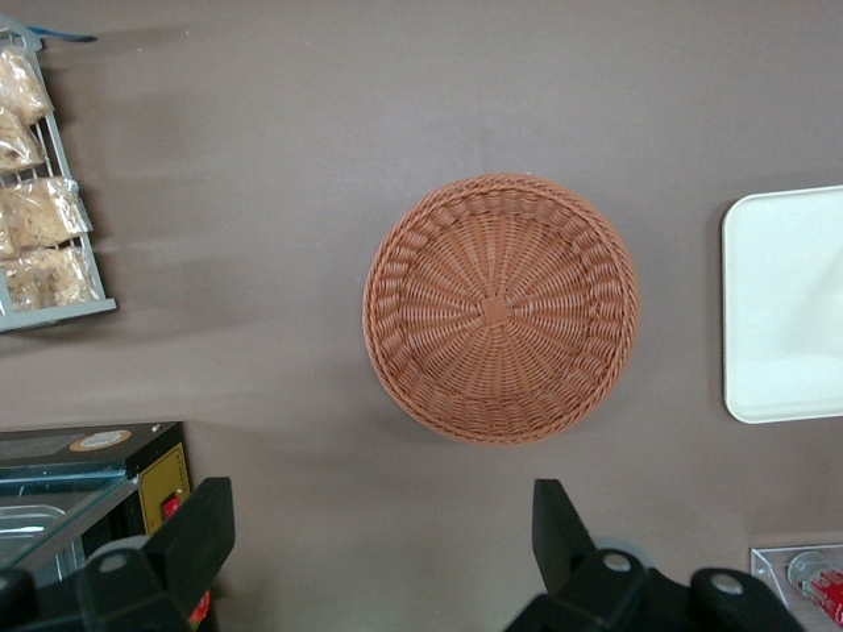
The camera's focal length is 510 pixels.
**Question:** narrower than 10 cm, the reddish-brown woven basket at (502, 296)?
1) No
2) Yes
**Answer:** 1)

